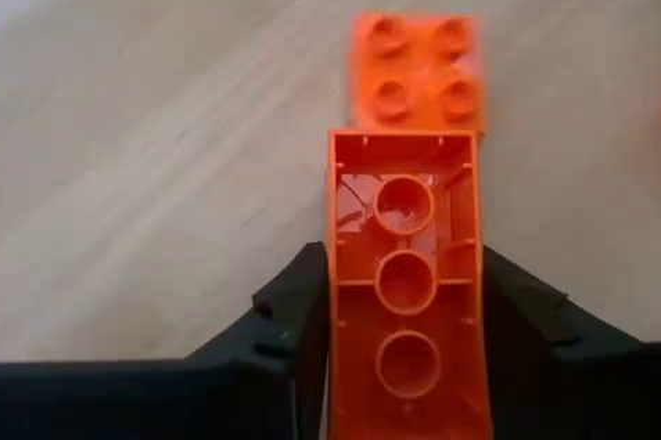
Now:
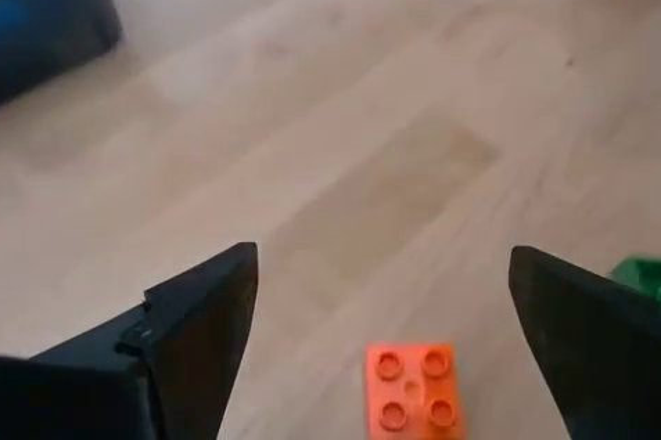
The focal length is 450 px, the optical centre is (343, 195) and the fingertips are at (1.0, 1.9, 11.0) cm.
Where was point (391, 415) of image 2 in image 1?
[388, 99]
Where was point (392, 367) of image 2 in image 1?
[391, 40]
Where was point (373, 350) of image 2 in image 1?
[363, 20]
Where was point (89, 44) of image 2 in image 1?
out of view
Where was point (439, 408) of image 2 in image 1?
[456, 93]
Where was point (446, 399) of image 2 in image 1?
[466, 81]
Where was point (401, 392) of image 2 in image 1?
[402, 70]
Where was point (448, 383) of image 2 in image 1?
[469, 63]
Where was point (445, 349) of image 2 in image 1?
[465, 21]
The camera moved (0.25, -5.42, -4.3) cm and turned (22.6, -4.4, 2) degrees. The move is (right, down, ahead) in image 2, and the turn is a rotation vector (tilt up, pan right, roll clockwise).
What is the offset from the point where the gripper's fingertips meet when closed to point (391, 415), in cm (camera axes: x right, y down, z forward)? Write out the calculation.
Same point in image 1: (388, 99)
Lens distortion: small
Corrected for the turn = (388, 99) rotated by (-22.6, 4.4, -2) degrees = (423, 277)
Parallax in y = 277 − 415 = -138 px
Pixels from centre = 277 − 195 = 82 px
Depth = (focal length × move down − pixels from centre × move ahead) / parallax = (450 × (-5.42) − 82 × (-4.3)) / (-138) = (-2439 − (-352.6)) / (-138) = -2086.4 / (-138) = 15.1 cm
Right of the camera = (x − centre x) × depth / focal length = (391 − 343) × 15.1 / 450 = 1.6 cm
Down from the camera = (y − centre y) × depth / focal length = (415 − 195) × 15.1 / 450 = 7.4 cm
From the fingertips = (right, down, depth) − fingertips = (1.6, 7.4, 15.1) − (1.0, 1.9, 11.0) = (0.6, 5.5, 4.1) cm
If I closed now, would that point be between the fingertips? no
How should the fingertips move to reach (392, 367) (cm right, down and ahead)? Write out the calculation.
Same point in image 1: (391, 40)
Lens distortion: small
Corrected for the turn = (391, 40) rotated by (-22.6, 4.4, -2) degrees = (421, 221)
Parallax in y = 221 − 367 = -146 px
Pixels from centre = 221 − 195 = 26 px
Depth = (focal length × move down − pixels from centre × move ahead) / parallax = (450 × (-5.42) − 26 × (-4.3)) / (-146) = (-2439 − (-111.8)) / (-146) = -2327.2 / (-146) = 15.9 cm
Right of the camera = (x − centre x) × depth / focal length = (392 − 343) × 15.9 / 450 = 1.7 cm
Down from the camera = (y − centre y) × depth / focal length = (367 − 195) × 15.9 / 450 = 6.1 cm
From the fingertips = (right, down, depth) − fingertips = (1.7, 6.1, 15.9) − (1.0, 1.9, 11.0) = (0.7, 4.2, 4.9) cm
If I closed now, would that point be between the fingertips? no
